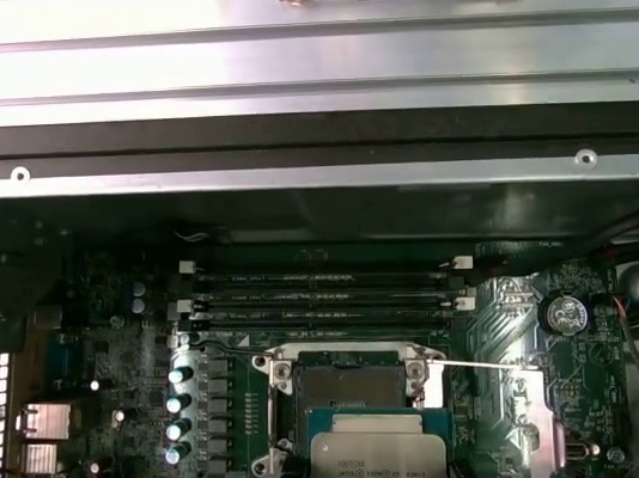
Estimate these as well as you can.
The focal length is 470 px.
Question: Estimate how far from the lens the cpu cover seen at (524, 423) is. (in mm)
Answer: ~203 millimeters

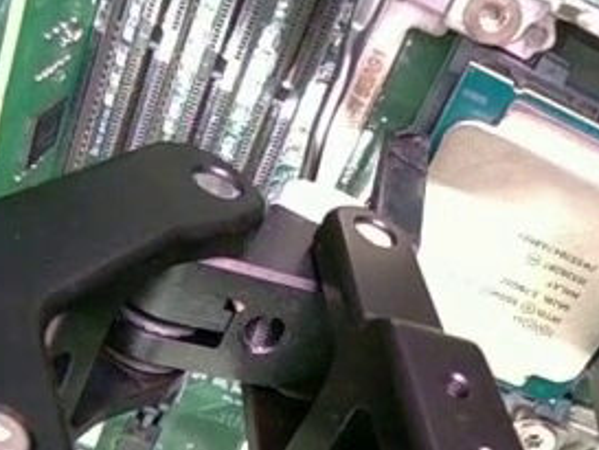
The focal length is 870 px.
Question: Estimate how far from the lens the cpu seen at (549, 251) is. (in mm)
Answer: ~142 millimeters

